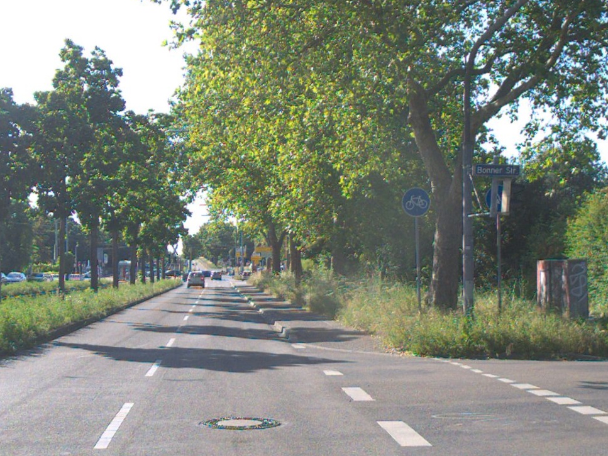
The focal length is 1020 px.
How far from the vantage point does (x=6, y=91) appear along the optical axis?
24.5 metres

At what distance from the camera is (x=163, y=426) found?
9650mm

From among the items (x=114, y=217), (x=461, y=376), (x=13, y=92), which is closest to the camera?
(x=461, y=376)

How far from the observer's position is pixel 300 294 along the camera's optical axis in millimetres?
43172

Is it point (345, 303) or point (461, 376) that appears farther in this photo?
point (345, 303)

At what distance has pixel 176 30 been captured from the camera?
761 inches

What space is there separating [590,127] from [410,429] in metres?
17.4

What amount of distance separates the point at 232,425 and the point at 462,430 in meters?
2.16

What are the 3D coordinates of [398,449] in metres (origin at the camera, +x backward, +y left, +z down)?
(-8.39, -0.78, 1.74)

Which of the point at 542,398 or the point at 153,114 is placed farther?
the point at 153,114

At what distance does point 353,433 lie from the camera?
9.23 meters

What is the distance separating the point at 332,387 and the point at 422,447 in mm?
4340

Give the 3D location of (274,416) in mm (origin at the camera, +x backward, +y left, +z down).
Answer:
(-10325, 305, 1836)

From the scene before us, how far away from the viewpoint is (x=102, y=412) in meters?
10.5

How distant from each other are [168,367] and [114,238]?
3853cm

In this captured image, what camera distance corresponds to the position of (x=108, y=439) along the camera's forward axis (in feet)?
28.8

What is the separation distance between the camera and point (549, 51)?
22165 mm

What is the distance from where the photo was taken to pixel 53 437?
899 centimetres

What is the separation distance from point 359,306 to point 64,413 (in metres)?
17.2

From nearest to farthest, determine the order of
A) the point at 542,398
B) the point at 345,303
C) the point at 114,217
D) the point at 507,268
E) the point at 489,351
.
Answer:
the point at 542,398, the point at 489,351, the point at 345,303, the point at 507,268, the point at 114,217

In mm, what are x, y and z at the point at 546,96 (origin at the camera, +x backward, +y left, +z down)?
(-25271, -5886, -3038)

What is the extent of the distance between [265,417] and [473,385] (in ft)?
11.8

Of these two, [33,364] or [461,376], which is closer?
[461,376]
